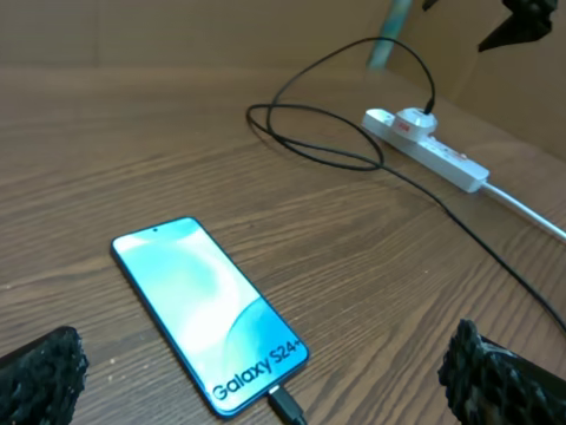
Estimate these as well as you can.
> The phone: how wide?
7.4 cm or so.
